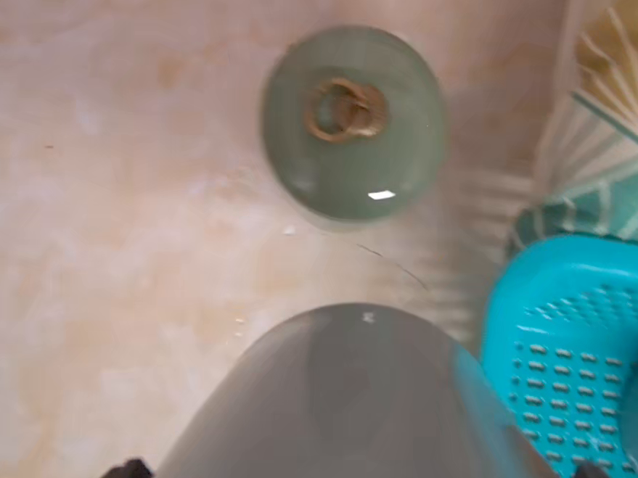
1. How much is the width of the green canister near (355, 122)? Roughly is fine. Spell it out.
eight centimetres
